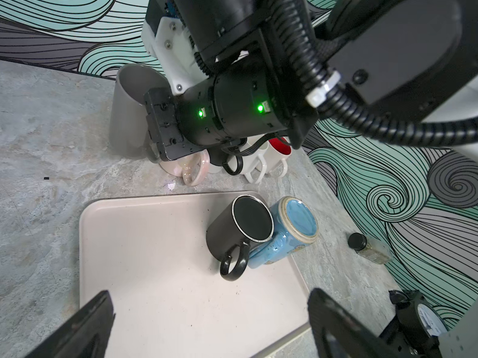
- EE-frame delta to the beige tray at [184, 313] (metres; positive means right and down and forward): [-0.037, 0.210, 0.122]
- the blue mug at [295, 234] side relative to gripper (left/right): right
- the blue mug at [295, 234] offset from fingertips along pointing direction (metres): 0.191
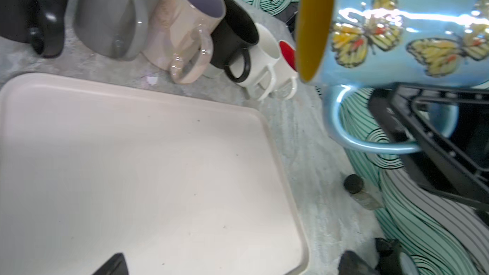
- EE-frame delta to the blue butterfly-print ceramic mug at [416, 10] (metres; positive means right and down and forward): [0.097, -0.083, 0.074]
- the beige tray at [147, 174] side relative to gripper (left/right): left
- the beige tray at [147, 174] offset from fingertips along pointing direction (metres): 0.163
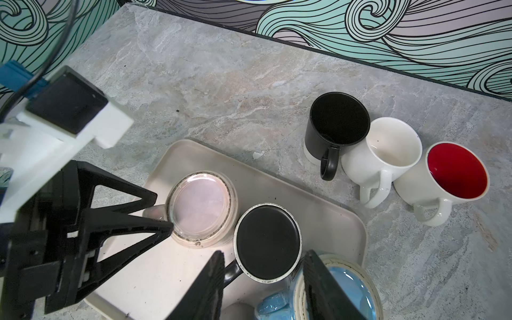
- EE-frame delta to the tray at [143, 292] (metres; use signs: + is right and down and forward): [-0.177, 0.198, 0.092]
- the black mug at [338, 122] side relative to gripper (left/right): right
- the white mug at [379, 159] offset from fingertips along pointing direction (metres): 0.175
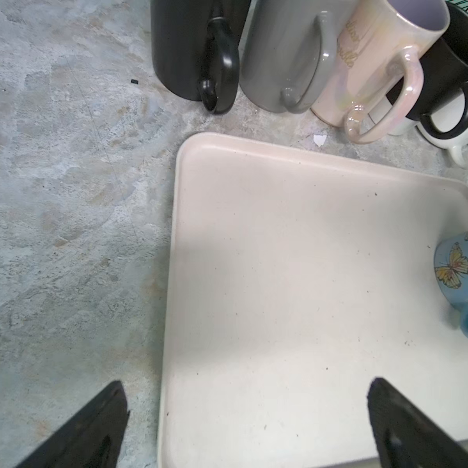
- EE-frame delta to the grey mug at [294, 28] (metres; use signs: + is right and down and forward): [0.039, -0.135, 0.201]
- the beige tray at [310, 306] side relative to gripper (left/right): right
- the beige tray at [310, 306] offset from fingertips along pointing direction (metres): 0.124
